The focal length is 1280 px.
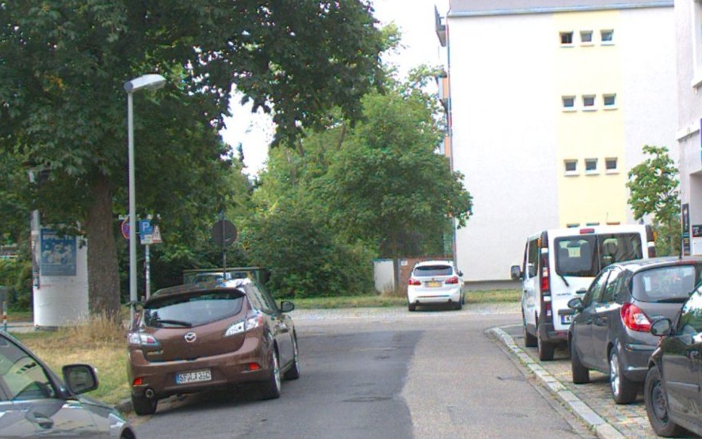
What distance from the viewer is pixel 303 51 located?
81.7 feet

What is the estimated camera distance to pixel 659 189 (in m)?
46.8

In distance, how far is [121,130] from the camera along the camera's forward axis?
23.5 meters

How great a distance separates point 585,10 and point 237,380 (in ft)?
149

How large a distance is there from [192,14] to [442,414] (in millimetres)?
12304

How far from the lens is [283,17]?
24.5 metres

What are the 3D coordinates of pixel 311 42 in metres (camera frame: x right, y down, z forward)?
(-0.76, -3.31, 25.39)

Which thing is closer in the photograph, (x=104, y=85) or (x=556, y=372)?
(x=556, y=372)

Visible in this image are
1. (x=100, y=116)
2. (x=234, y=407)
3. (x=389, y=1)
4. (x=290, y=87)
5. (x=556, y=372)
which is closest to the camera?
(x=234, y=407)

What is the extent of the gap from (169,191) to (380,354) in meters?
6.45

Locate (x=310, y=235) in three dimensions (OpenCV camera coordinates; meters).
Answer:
(-1.73, 0.67, 55.63)

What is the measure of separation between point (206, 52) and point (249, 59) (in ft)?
5.88

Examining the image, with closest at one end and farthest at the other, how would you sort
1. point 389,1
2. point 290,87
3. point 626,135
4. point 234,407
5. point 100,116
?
point 234,407
point 100,116
point 290,87
point 389,1
point 626,135

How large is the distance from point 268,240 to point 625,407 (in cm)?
4283

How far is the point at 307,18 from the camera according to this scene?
991 inches

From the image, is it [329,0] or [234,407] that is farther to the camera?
[329,0]

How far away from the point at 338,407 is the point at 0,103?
11870 mm

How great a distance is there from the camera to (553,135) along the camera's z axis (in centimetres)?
5742

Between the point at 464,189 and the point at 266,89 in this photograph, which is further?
the point at 464,189

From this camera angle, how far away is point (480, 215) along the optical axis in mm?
57789

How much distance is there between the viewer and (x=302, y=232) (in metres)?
56.2

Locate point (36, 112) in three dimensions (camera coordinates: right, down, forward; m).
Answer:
(-5.43, -1.76, 22.76)

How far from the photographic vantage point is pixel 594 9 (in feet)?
188
